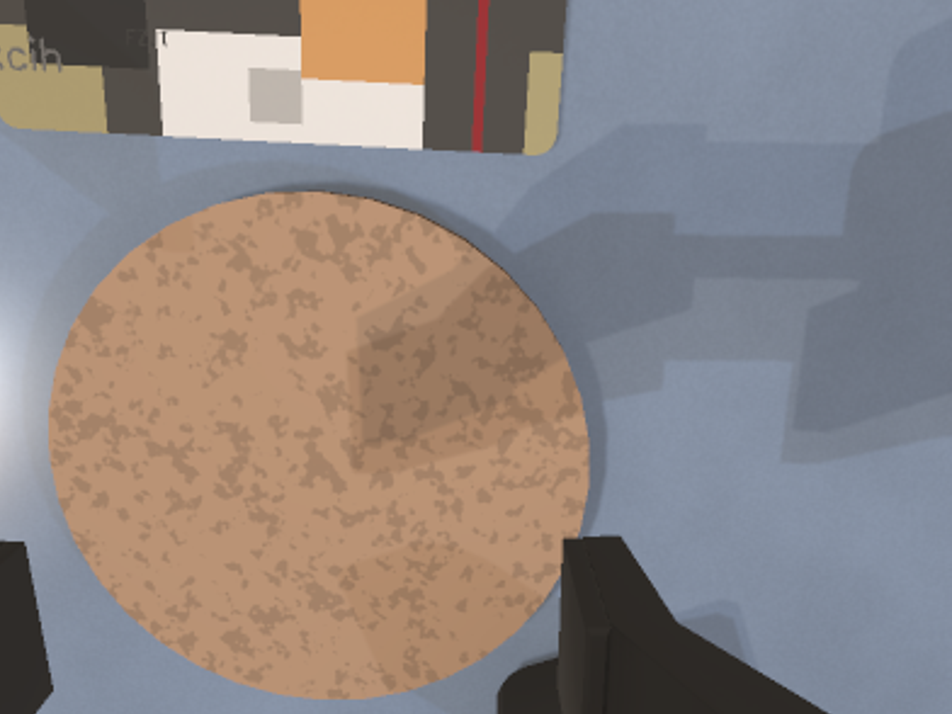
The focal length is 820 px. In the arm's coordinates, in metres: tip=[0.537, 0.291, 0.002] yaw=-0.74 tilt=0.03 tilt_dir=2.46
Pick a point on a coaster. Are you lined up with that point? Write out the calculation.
Coaster: pixel (319, 445)
Going straight down, the gripper lands at: (357, 478)
Offset right in the picture ≈ -0.006 m
Offset up in the picture ≈ 0.007 m
Picture right, in the arm's axes = (cos(yaw), sin(yaw)) = (cos(-0.74), sin(-0.74)) = (0.738, -0.674)
Picture up, in the arm's axes = (-sin(yaw), cos(yaw)) = (0.674, 0.738)
Move = offset right * picture right + offset up * picture up = -0.006 * (0.738, -0.674) + 0.007 * (0.674, 0.738) = (0.000, 0.009) m
New position = tip + move = (0.537, 0.291) + (0.000, 0.009) = (0.537, 0.300) m
Length of the move = sqrt(0.000^2 + 0.009^2) = 0.009 m
Lined up (within 0.02 m)? 0.009 < 0.02, so yes
